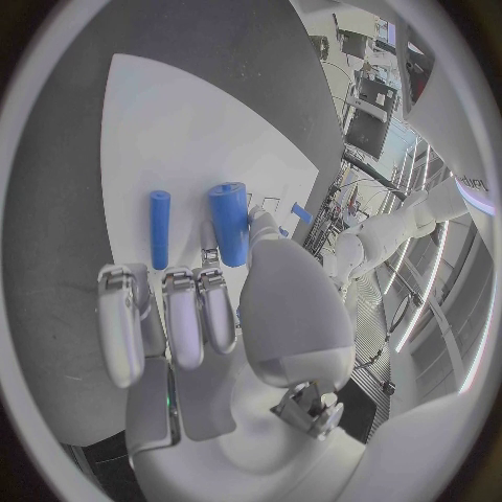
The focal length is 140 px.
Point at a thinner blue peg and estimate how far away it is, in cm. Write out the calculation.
Location: (159, 229)
Edges: (160, 190), (160, 270)
Span in the image = 270 - 190 = 80 px
Actual span ≈ 5.0 cm
Distance from the camera = focal length · actual span / span in the image = 140 · 5.0 / 80 = 8.8 cm
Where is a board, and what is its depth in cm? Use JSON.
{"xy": [179, 126], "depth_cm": 7.6}
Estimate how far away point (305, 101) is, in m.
0.15
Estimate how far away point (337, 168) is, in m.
0.47
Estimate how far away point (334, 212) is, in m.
0.70
